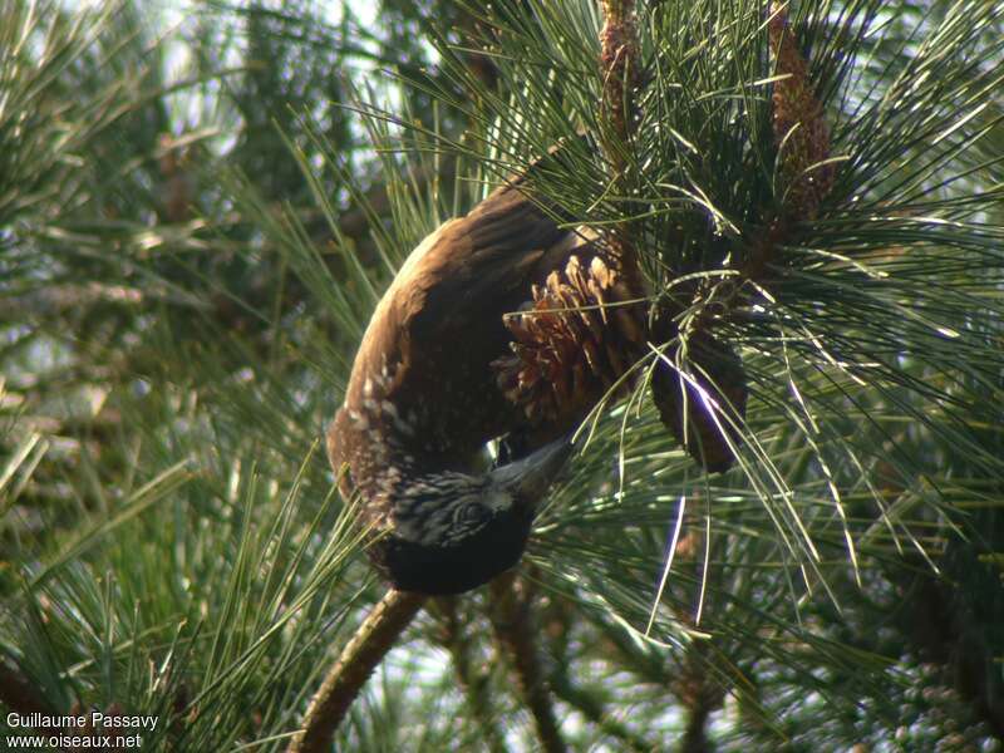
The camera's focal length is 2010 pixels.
**Question:** Give the depth of the pine cone located at (570, 341) relative to the camera.
**Answer:** about 31.1 in

**Question:** Can you tell whether the pine cone located at (570, 341) is broader than 1.2 in? (yes/no)
**Answer:** yes

**Question:** How wide do my fingers need to spread to hold the bird?
**Answer:** about 4.1 in

**Question:** what is distance between the pine cone located at (570, 341) and the bird located at (451, 398)
**Answer:** about 4.3 in

**Question:** Depth to the bird, please.
**Answer:** about 34.8 in

